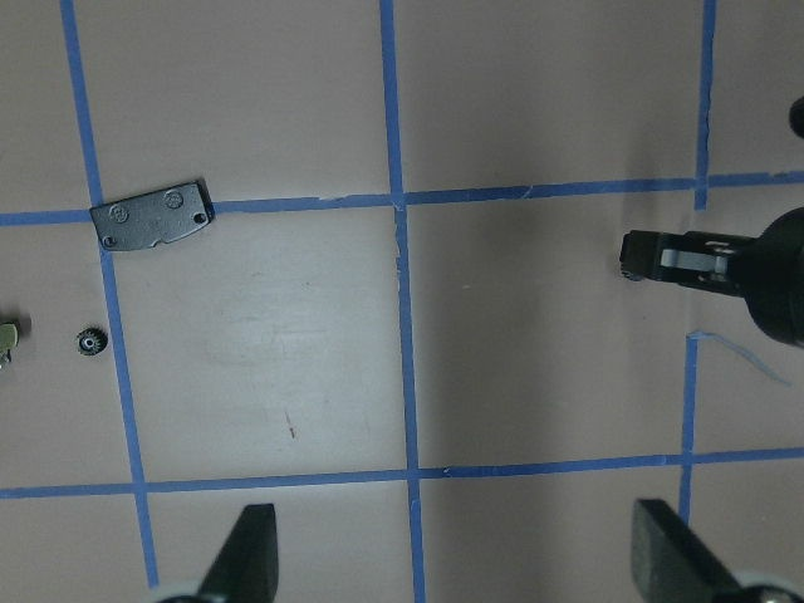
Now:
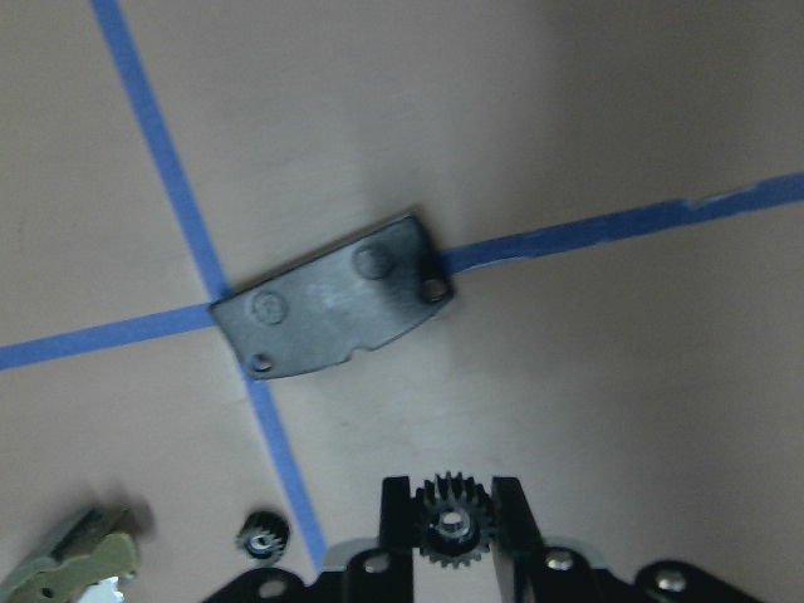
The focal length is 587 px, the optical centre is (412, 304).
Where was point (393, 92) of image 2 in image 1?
[196, 128]
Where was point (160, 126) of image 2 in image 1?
[87, 120]
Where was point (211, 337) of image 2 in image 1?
[88, 227]
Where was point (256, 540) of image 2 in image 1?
[86, 342]
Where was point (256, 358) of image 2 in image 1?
[108, 239]
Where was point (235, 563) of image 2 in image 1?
[71, 361]
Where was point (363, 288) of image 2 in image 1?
[168, 212]
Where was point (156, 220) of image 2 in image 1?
[74, 162]
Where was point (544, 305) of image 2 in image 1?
[252, 236]
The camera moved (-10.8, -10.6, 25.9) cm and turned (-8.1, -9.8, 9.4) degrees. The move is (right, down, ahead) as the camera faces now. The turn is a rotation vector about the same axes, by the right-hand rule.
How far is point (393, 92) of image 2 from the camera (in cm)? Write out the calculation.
In image 1: (196, 128)
Lens distortion: small
Corrected for the turn = (196, 128) rotated by (8.1, 9.8, -9.4) degrees = (264, 75)
Disparity in x = 264 - 393 = -129 px
Pixels from centre = 264 - 412 = -148 px
Depth = (focal length * move right - pixels from centre * move ahead) / disparity = (587 * (-10.8) - (-148) * 25.9) / (-129) = (-6339.6 - (-3833.2)) / (-129) = -2506.4 / (-129) = 19.4 cm
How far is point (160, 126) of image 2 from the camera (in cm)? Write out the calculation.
In image 1: (87, 120)
Lens distortion: small
Corrected for the turn = (87, 120) rotated by (8.1, 9.8, -9.4) degrees = (165, 91)
Disparity in y = 91 - 126 = -35 px
Pixels from centre = 91 - 304 = -213 px
Depth = (focal length * move down - pixels from centre * move ahead) / disparity = (587 * (-10.6) - (-213) * 25.9) / (-35) = (-6222.2 - (-5516.7)) / (-35) = -705.5 / (-35) = 20.2 cm
